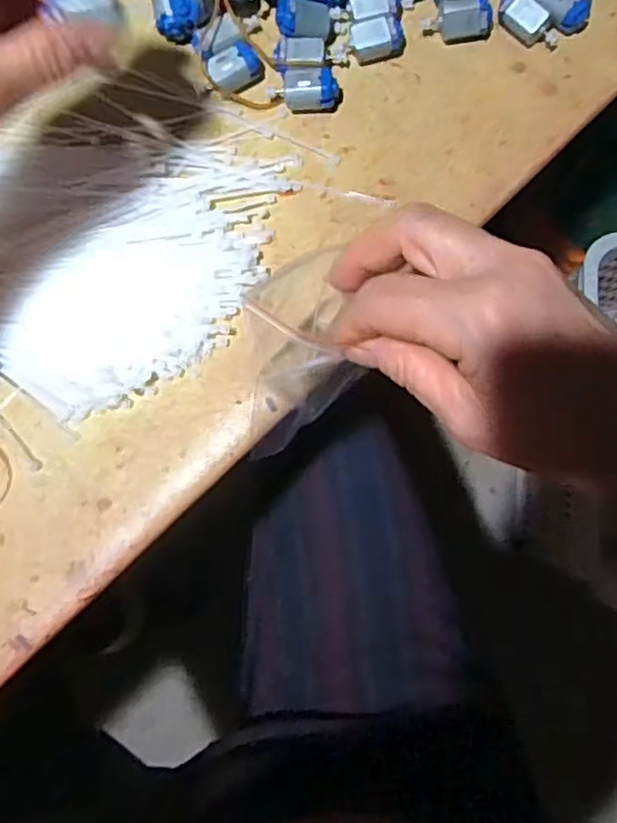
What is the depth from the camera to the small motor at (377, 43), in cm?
35.7
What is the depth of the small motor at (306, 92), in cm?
35.2
